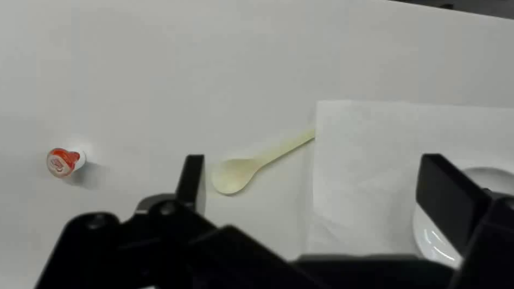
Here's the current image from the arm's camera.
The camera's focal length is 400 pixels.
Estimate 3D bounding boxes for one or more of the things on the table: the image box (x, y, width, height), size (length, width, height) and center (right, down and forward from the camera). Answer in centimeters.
small red white bottle: [47, 148, 39, 30]; [4.7, 3.2, 3.2]; [-21.4, 1.9, 45.5] cm

